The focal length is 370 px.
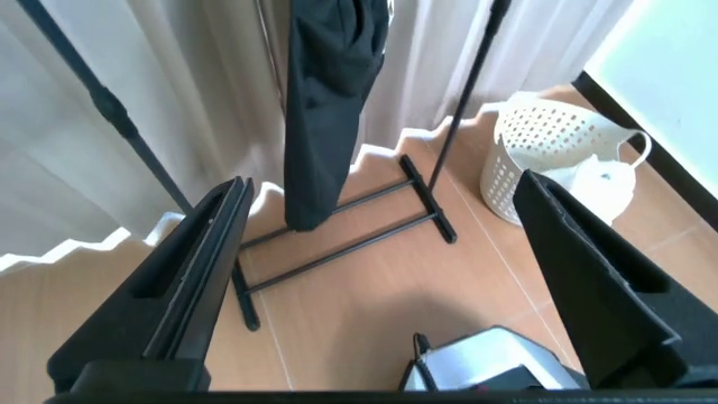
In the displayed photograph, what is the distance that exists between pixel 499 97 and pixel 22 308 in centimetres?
197.6

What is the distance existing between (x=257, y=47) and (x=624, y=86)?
1.52m

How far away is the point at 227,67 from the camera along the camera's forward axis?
2.985 ft

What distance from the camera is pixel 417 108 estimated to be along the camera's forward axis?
1.38 metres

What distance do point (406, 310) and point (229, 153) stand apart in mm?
773

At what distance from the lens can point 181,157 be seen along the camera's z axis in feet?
3.49

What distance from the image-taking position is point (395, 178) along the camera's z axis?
59.74 inches

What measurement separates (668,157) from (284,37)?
1575 mm

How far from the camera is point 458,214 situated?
143.2 centimetres

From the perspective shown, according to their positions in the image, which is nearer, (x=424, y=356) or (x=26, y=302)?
(x=424, y=356)

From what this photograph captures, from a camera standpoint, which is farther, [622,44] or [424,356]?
[622,44]

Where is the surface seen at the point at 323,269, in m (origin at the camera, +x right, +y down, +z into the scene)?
(-0.124, 0.241, 1.313)

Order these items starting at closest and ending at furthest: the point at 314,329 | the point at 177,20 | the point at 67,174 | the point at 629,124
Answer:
1. the point at 177,20
2. the point at 67,174
3. the point at 314,329
4. the point at 629,124

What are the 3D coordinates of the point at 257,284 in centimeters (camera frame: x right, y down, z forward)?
(-35.2, 28.6, 127.5)

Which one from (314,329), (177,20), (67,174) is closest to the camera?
(177,20)

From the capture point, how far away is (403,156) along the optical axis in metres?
1.53

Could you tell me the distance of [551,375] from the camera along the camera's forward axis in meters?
0.91

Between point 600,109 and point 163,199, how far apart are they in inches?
73.52

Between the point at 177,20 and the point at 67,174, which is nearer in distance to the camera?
the point at 177,20

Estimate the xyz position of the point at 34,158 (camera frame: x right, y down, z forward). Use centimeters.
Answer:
(-78.5, -10.6, 87.1)

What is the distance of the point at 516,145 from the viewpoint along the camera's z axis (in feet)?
4.85

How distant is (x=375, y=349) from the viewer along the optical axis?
1.17 m

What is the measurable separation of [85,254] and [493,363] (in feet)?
4.69
